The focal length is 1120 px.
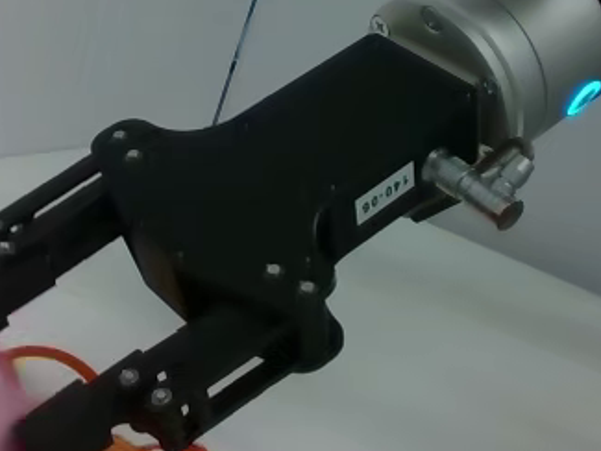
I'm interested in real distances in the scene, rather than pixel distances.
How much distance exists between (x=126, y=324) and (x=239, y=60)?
44.9 cm

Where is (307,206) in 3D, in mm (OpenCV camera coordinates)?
(2, -4, 246)

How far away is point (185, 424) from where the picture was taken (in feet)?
0.760

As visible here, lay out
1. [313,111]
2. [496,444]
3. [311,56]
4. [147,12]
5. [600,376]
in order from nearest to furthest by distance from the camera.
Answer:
1. [313,111]
2. [496,444]
3. [600,376]
4. [147,12]
5. [311,56]

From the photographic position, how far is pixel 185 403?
0.752ft

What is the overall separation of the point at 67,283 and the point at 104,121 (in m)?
0.259

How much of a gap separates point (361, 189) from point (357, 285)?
0.420 meters

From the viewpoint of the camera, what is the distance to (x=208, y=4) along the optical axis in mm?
832

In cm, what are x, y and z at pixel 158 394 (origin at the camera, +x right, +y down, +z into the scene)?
(-2.9, 3.4, 22.6)

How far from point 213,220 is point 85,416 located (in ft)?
0.163

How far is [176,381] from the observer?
227 millimetres

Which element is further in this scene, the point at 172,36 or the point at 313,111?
the point at 172,36

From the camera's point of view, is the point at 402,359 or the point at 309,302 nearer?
the point at 309,302

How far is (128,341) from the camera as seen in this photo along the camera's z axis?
490 millimetres

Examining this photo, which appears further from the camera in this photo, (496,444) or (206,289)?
(496,444)

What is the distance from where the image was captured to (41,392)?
16.67 inches

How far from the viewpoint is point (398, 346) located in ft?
1.948

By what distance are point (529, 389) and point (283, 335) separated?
0.383 m

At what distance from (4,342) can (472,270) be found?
1.338 feet

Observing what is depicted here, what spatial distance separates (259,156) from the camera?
255mm

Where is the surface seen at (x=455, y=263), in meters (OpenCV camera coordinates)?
(0.107, 0.026, 0.783)

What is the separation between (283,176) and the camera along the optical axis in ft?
0.825

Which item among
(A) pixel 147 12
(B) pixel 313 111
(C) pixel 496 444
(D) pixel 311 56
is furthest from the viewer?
(D) pixel 311 56
